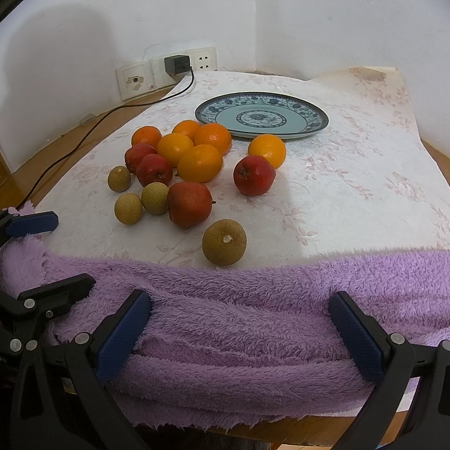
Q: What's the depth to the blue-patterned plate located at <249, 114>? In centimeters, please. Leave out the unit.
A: 27.0
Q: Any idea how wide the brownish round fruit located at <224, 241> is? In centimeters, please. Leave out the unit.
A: 2.5
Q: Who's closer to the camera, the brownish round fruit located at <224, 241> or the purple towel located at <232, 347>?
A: purple towel
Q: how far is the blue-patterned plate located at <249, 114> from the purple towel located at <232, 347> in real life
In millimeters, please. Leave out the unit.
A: 286
